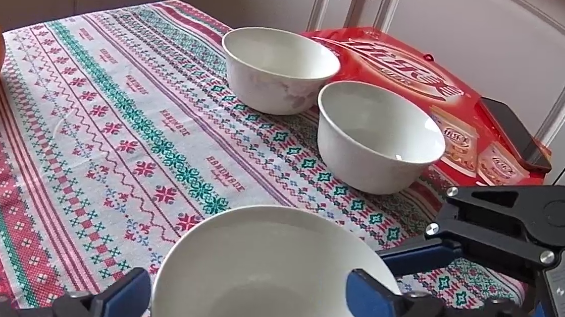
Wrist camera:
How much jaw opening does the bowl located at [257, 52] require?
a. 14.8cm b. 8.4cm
b
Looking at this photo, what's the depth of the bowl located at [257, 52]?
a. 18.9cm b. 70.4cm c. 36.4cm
c
